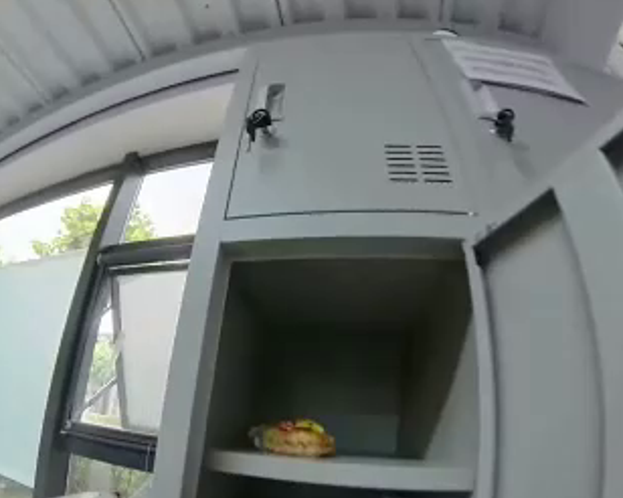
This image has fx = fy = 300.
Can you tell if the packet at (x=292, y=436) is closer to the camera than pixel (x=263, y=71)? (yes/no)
yes

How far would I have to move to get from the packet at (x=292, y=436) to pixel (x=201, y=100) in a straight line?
153.0 cm

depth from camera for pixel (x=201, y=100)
141.8 cm

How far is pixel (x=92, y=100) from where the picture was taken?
133.6 cm

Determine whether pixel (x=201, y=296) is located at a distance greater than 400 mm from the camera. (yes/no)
no

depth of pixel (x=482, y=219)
30.7 cm

